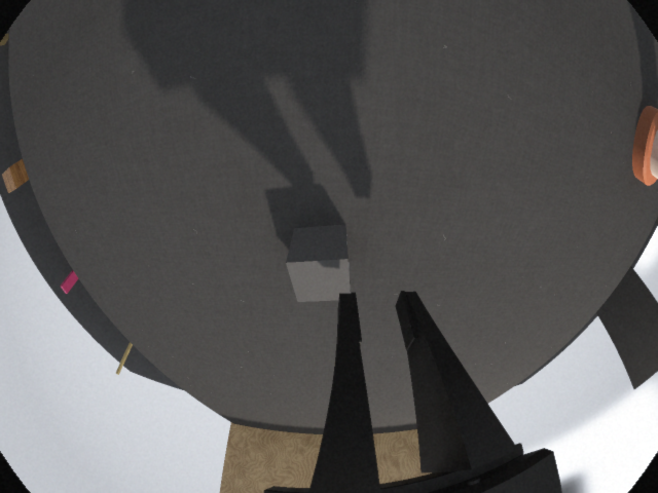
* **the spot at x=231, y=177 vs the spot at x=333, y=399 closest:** spot at x=333, y=399
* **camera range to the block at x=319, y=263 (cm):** 13
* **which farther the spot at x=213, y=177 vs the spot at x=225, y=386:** spot at x=225, y=386
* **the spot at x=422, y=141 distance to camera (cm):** 12
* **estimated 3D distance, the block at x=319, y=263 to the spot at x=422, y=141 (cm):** 9
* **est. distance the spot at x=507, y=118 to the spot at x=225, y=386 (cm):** 55
